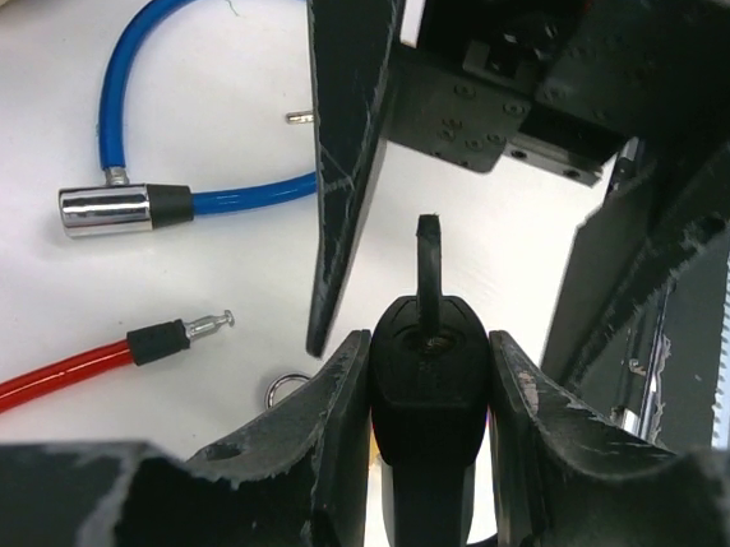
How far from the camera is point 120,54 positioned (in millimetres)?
351

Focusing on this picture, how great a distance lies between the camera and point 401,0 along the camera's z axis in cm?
11.4

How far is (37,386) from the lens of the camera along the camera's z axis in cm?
26.6

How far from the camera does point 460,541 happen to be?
0.127 metres

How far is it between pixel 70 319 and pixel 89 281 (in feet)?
0.070

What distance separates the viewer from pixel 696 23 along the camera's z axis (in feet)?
0.345

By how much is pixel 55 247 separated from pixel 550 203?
31.0cm

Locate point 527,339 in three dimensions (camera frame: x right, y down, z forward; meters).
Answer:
(0.104, 0.042, 0.343)

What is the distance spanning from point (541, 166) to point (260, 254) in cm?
18.5

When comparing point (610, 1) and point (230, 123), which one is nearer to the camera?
point (610, 1)

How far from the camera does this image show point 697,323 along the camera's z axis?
375 millimetres

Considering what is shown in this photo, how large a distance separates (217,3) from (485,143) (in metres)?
0.304

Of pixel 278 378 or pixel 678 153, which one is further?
pixel 278 378

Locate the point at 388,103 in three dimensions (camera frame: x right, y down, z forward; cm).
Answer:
(0.6, -4.1, 13.5)

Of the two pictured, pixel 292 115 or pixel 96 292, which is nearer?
pixel 96 292

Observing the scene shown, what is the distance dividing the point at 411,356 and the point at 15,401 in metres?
0.217

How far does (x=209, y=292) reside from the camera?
310mm

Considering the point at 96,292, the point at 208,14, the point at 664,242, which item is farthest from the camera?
the point at 208,14

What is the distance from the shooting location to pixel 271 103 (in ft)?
1.224

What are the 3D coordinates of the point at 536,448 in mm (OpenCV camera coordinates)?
(25, 26, 78)

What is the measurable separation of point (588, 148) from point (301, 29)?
29.4 cm

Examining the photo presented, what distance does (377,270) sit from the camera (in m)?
0.339

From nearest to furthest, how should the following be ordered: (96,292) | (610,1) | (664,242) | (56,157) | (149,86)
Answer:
(610,1) < (664,242) < (96,292) < (56,157) < (149,86)
